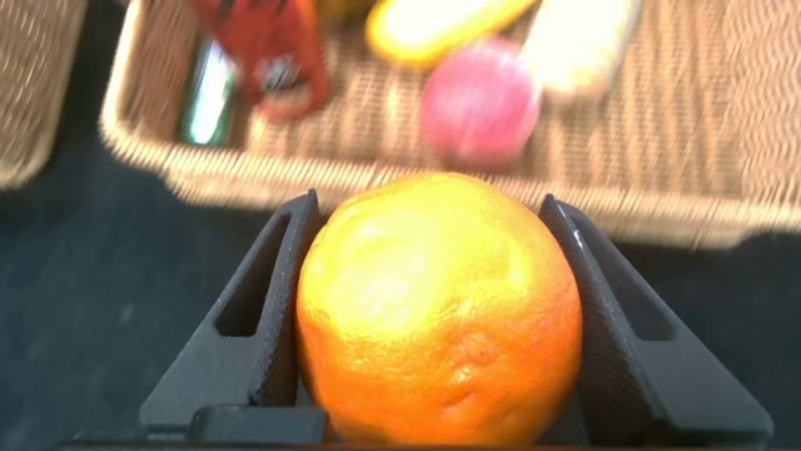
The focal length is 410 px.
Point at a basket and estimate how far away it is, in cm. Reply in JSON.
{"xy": [673, 163], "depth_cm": 28.4}
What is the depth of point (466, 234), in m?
0.08
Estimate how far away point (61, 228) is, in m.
0.25
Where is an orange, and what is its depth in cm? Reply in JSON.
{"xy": [441, 307], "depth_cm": 7.3}
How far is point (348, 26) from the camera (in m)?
0.28
